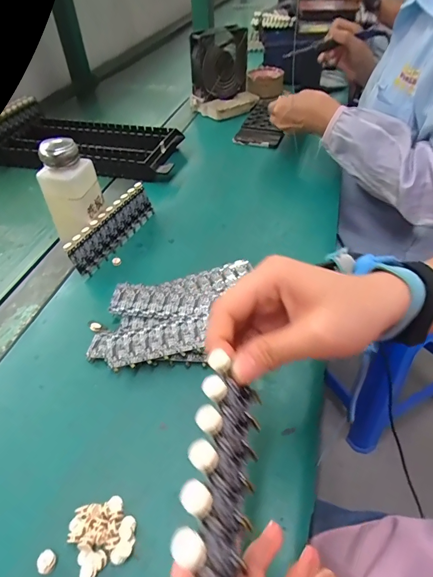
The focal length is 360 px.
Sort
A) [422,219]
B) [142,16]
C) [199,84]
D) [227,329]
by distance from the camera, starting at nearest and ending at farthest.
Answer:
[227,329] < [422,219] < [199,84] < [142,16]

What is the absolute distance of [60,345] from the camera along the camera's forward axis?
366 mm

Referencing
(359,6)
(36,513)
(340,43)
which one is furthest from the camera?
(359,6)

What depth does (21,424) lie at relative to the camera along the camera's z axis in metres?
0.31

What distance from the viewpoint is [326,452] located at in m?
0.98

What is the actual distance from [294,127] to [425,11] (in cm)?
20.3

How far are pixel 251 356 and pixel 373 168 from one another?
416 mm

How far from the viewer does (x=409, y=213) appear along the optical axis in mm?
494

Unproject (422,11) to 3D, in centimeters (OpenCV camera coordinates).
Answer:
(26.4, -35.6, 46.4)

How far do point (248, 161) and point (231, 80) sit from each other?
0.24 meters

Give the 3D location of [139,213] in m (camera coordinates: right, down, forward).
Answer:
(-0.107, -0.103, 0.499)

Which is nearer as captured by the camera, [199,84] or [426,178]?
[426,178]

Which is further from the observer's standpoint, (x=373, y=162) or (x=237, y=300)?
(x=373, y=162)

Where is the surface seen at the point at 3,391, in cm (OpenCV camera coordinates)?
(-19.5, 9.5, 33.1)

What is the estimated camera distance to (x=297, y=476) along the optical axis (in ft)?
0.92

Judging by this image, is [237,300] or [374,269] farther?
[374,269]

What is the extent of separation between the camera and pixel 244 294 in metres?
0.20

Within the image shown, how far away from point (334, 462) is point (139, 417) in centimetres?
84.2

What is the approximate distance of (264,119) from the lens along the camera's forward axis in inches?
26.95

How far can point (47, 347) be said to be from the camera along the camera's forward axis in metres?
0.36

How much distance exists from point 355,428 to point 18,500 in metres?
0.91

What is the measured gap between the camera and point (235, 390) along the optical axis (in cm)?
18.6

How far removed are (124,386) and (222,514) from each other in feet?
0.68
